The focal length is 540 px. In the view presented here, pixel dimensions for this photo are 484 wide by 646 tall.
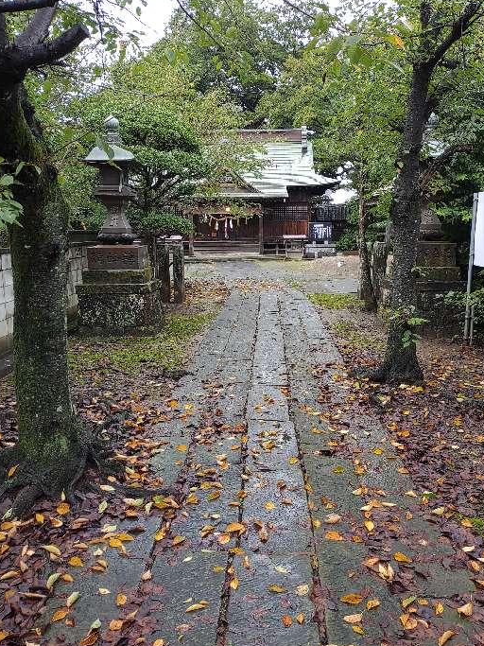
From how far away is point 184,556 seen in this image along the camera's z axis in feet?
10.2

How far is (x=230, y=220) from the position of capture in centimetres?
2623

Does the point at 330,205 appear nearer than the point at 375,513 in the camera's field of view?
No

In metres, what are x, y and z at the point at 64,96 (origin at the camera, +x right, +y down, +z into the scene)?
(-3.66, -4.67, 11.47)

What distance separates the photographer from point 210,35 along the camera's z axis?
3849 mm

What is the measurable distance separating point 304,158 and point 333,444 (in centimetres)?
2716

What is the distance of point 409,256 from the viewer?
609 cm

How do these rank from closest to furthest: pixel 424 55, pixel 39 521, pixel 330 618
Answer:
pixel 330 618, pixel 39 521, pixel 424 55

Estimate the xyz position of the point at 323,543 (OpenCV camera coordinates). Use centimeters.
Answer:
(50, 135, 325)

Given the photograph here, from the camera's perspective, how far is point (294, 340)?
29.1 ft

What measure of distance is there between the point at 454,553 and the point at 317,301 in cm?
1037

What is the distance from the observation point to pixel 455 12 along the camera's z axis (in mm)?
5323

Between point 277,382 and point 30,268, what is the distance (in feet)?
11.9

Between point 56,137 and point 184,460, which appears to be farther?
point 56,137

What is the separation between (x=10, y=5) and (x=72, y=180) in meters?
7.41

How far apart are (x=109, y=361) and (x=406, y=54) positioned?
5.09m

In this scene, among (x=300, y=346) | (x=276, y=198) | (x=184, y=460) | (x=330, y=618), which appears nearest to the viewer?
(x=330, y=618)

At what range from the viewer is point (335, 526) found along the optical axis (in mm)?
3436

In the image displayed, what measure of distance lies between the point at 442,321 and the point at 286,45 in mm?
26541

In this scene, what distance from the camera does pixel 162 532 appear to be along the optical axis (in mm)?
3381

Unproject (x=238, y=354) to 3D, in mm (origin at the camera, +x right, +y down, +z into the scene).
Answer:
(-47, 463, 7937)

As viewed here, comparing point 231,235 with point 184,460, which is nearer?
point 184,460

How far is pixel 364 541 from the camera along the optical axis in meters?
3.26
